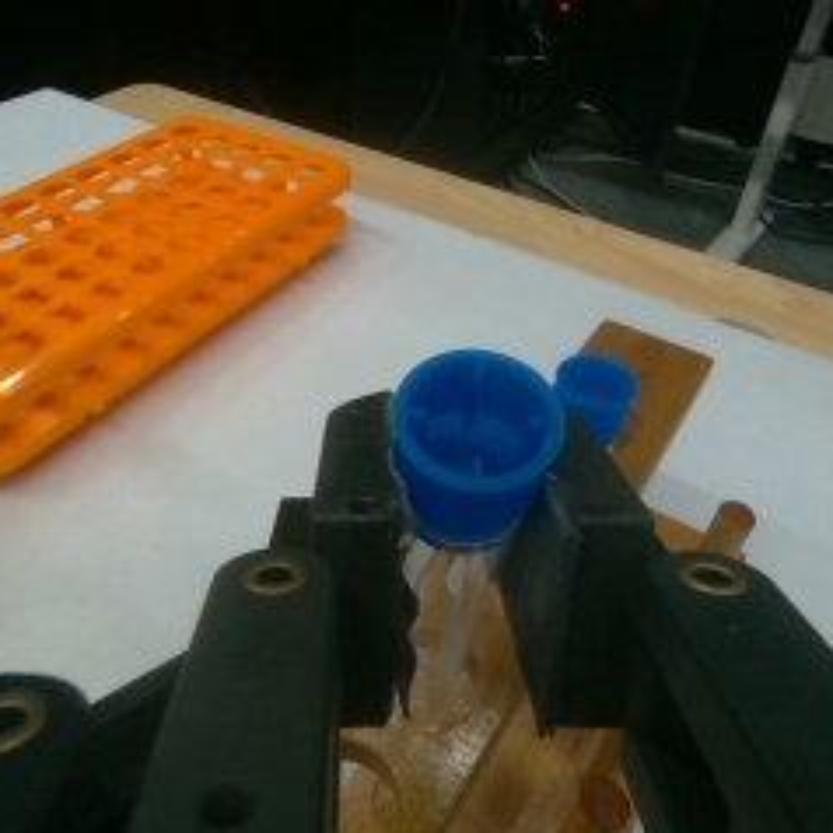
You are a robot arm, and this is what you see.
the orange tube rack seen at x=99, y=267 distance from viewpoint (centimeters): 32.6
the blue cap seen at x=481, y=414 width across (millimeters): 17
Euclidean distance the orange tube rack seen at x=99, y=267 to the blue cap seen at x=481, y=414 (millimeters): 281
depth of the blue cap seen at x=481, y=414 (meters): 0.085
